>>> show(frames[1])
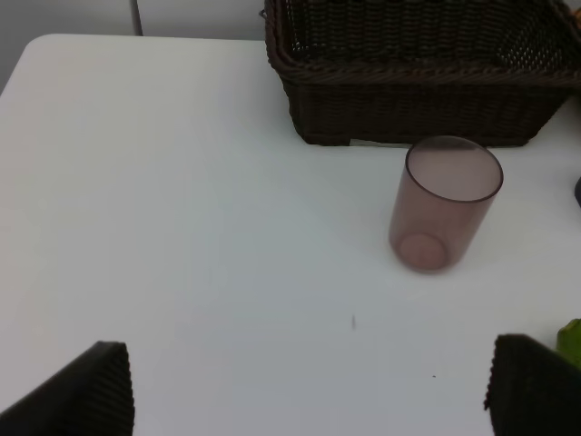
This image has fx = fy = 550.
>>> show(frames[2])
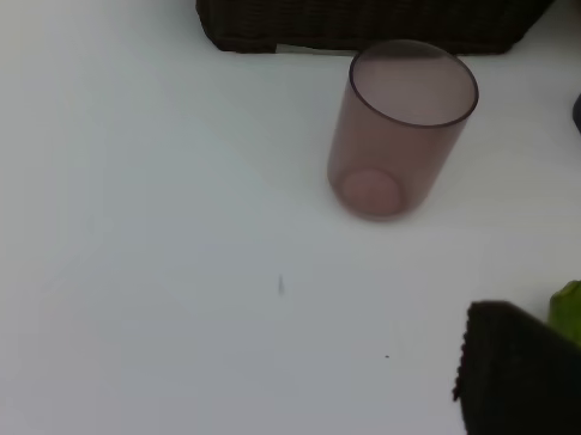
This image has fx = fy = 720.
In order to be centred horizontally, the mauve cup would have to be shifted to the left.
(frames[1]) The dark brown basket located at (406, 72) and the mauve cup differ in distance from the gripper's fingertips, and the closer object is the mauve cup.
